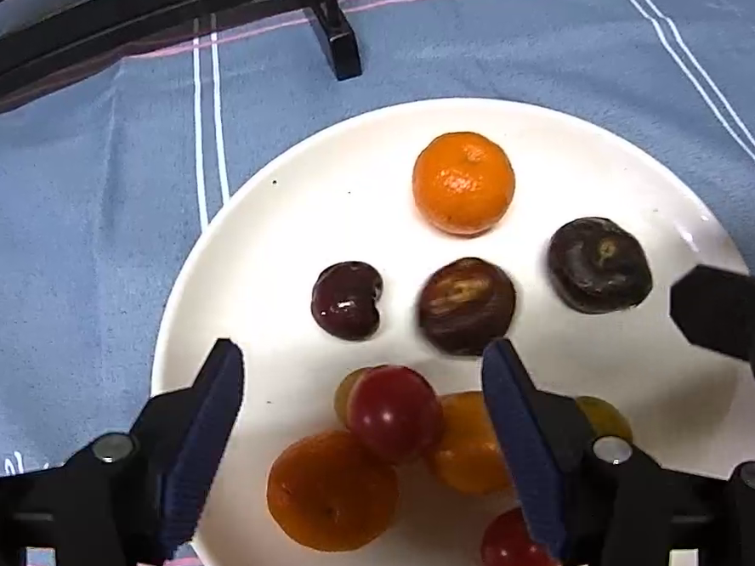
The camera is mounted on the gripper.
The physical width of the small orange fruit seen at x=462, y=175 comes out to 44 mm.
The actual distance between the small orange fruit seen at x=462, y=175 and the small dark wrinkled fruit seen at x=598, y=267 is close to 70 mm.
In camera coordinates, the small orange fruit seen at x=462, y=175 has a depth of 214 mm.
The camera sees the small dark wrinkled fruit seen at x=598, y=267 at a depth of 200 mm.
